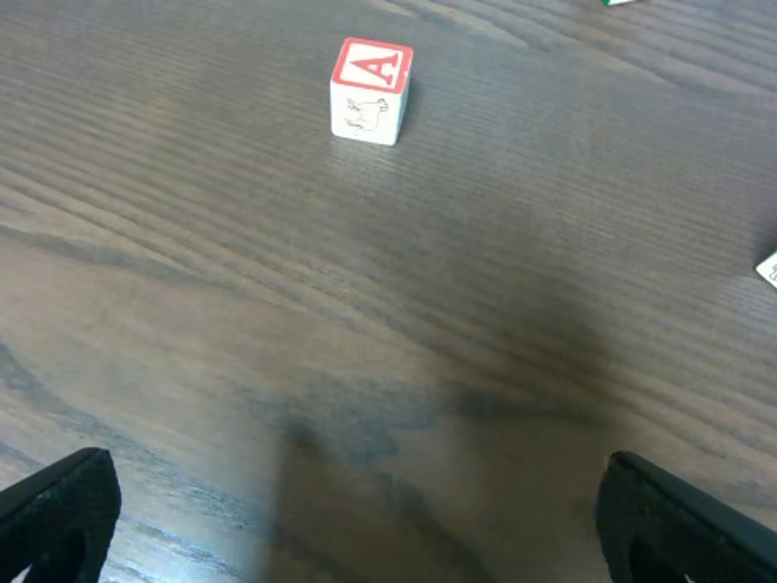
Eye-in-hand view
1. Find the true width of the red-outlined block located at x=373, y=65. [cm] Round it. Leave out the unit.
3
